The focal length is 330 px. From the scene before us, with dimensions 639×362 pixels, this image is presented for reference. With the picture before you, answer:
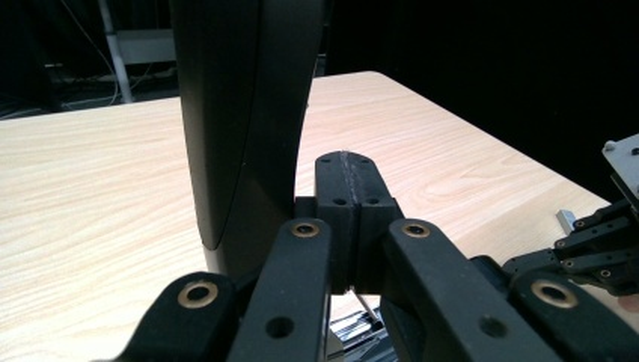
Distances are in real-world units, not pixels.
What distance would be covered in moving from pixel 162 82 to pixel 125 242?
6.542 ft

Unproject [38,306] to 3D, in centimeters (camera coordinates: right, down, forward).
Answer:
(-20.3, 9.1, 23.4)

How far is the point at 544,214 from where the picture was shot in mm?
381

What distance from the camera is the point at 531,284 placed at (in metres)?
0.058

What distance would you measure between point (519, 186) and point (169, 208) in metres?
0.419

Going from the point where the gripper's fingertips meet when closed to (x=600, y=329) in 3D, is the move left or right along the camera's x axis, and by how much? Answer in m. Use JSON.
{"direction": "right", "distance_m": 0.033}

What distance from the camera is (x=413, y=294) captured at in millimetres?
63

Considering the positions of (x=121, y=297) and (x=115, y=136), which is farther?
(x=115, y=136)

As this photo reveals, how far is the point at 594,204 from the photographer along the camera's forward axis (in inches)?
16.07

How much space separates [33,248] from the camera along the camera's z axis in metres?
0.271

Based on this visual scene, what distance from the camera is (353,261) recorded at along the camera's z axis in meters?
0.087

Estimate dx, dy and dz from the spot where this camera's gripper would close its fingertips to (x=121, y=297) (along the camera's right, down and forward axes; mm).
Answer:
(-160, 87, 135)

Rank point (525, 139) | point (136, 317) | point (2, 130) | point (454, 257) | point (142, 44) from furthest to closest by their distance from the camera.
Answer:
point (142, 44) > point (525, 139) > point (2, 130) > point (136, 317) > point (454, 257)

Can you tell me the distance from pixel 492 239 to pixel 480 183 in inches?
3.94

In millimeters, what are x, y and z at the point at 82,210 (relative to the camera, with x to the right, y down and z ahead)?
(-226, 28, 309)

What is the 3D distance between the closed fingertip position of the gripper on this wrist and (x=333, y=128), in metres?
0.381

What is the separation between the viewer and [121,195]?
1.082ft

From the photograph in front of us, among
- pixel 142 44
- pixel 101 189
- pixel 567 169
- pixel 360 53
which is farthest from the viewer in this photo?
pixel 142 44

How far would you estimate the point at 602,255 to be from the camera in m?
0.229

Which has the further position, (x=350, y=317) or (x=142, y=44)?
(x=142, y=44)

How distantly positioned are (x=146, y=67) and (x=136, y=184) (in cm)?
186.2

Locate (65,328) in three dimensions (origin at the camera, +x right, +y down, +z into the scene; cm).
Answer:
(-17.6, 10.2, 22.5)

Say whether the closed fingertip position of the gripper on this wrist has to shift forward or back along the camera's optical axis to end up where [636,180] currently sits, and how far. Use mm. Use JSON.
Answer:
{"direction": "forward", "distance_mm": 83}

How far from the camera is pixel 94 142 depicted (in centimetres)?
39.1

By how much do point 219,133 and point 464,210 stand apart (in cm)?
35.2

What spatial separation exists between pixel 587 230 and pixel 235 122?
29.1 centimetres
